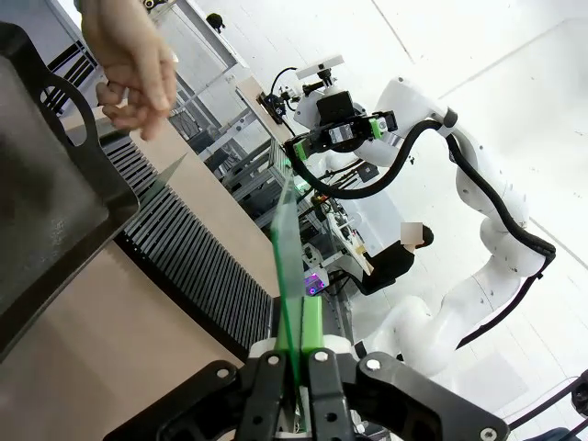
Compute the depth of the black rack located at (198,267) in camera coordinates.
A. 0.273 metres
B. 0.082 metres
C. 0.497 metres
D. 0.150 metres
C
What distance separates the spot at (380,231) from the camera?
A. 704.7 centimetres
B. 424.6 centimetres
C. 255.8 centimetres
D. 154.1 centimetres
C
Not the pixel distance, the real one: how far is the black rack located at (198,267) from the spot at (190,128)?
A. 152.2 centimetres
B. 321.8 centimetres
B
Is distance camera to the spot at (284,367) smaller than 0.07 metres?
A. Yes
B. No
B
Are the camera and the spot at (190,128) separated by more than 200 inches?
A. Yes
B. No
B
